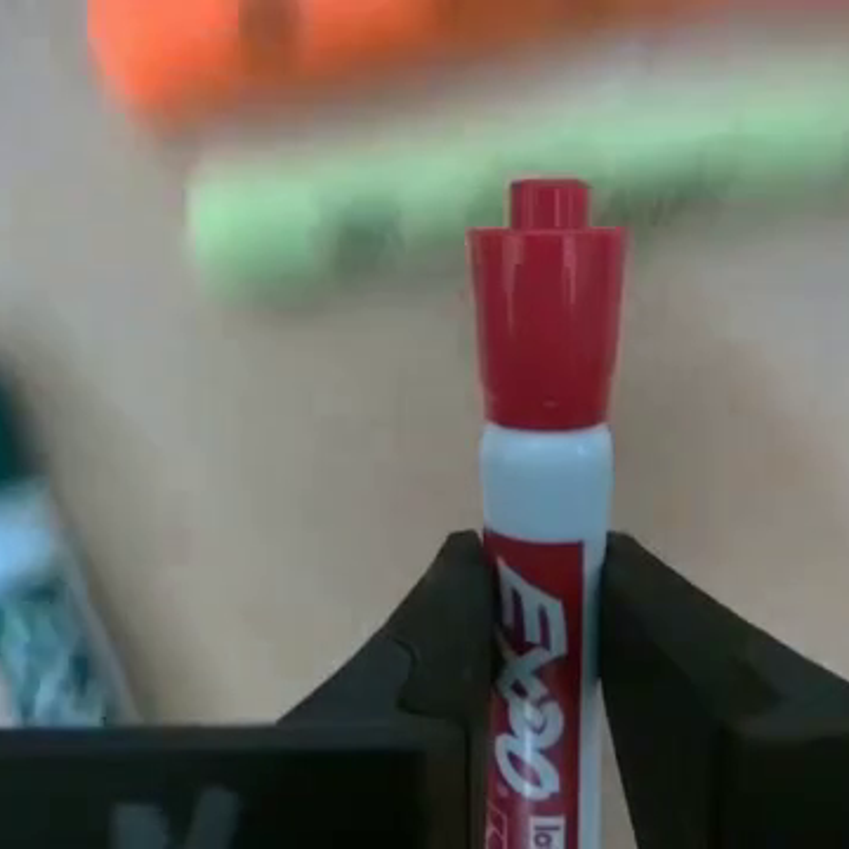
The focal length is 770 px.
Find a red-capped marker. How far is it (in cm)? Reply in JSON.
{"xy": [545, 260], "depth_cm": 8.0}
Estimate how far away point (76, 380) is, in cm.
13.3
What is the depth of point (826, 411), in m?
0.123
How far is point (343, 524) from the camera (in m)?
0.133
